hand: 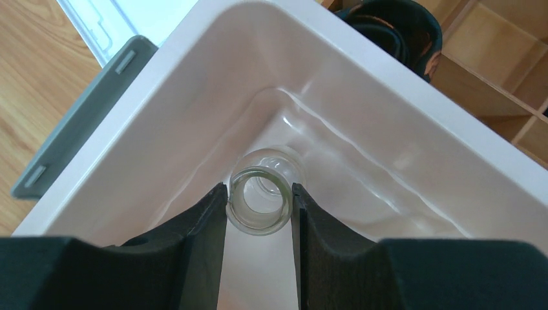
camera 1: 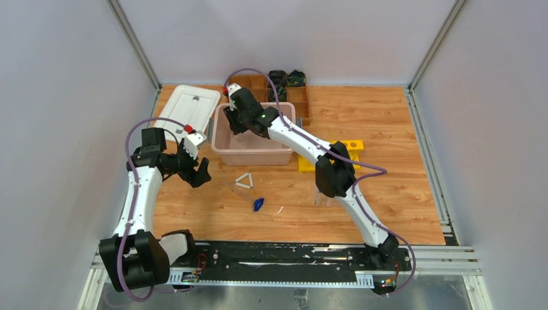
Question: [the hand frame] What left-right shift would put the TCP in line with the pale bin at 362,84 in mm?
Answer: Compared with the fingertips, the pale bin at 362,84 sits off to the side by 47 mm to the right.

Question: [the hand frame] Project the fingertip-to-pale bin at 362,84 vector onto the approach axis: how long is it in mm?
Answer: The along-axis distance from the fingertips to the pale bin at 362,84 works out to 25 mm.

